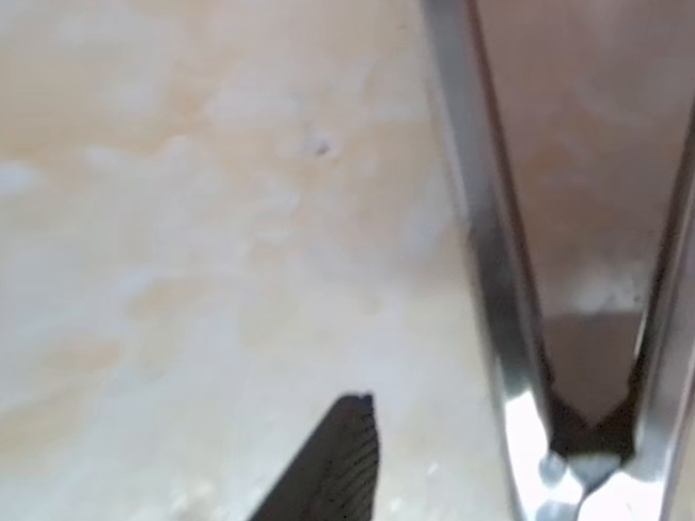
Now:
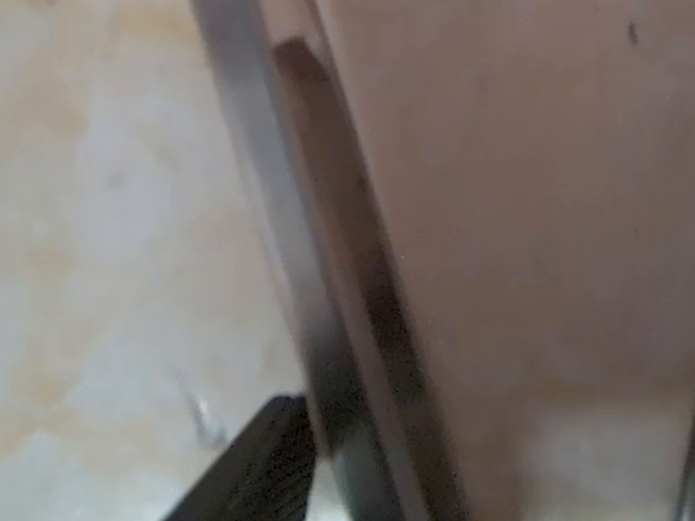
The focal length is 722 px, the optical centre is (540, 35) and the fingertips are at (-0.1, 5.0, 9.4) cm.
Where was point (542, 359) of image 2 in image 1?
[574, 97]
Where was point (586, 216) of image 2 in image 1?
out of view
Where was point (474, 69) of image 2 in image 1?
out of view
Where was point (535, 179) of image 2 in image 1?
out of view
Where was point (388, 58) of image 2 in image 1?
out of view
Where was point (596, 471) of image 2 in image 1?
[608, 184]
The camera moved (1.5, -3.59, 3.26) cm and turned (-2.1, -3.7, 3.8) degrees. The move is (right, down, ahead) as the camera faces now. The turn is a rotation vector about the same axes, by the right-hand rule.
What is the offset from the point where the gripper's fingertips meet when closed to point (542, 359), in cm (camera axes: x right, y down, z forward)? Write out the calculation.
Match in image 1: (574, 97)
Lens distortion: small
With the camera's turn undone = (574, 97) rotated by (2.1, 3.7, -3.8) degrees = (624, 67)
Disparity in y = 67 - 359 = -292 px
Pixels from centre = 67 - 35 = 32 px
Depth = (focal length * move down - pixels from centre * move ahead) / disparity = (722 * (-3.59) - 32 * 3.26) / (-292) = (-2591.98 - 104.32) / (-292) = -2696.3 / (-292) = 9.2 cm
Right of the camera ≈ 0.0 cm
Down from the camera ≈ 3.9 cm
From the fingertips = (right, down, depth) - fingertips = (0.0, 3.9, 9.2) - (-0.1, 5.0, 9.4) = (0.1, -1.1, -0.2) cm
Would the fingertips close on that exact spot? maybe
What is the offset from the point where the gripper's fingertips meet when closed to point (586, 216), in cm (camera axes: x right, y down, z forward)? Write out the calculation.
Match in image 1: out of view, so can't triangulate
Depth ≈ 9.7 cm
Right of the camera = (x - centre x) * depth / focal length = (586 - 540) * 9.7 / 722 = 0.6 cm
Down from the camera = (y - centre y) * depth / focal length = (216 - 35) * 9.7 / 722 = 2.4 cm
From the fingertips = (right, down, depth) - fingertips = (0.6, 2.4, 9.7) - (-0.1, 5.0, 9.4) = (0.7, -2.6, 0.3) cm
Would the fingertips close on that exact spot? no
